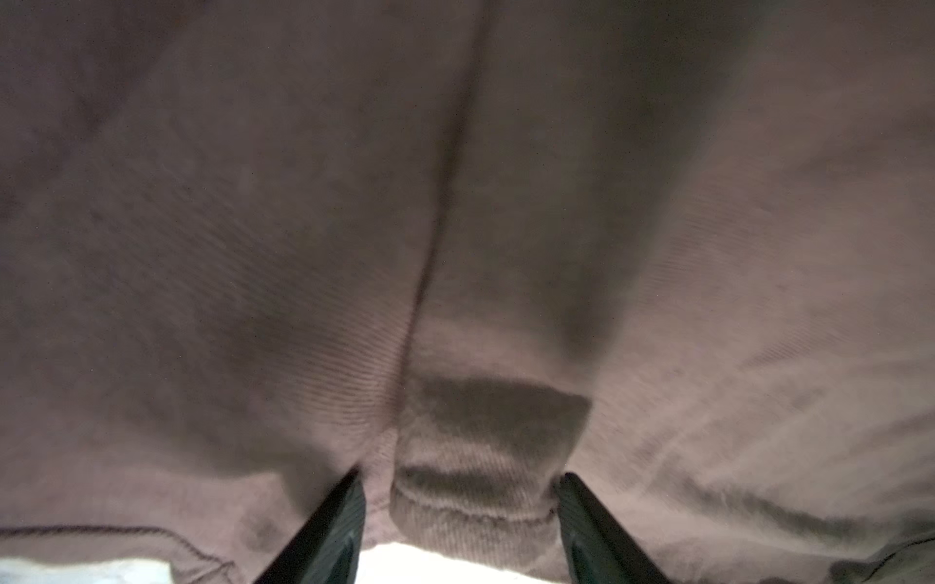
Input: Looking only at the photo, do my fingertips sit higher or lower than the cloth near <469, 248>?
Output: lower
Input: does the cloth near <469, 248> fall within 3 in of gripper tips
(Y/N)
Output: Y
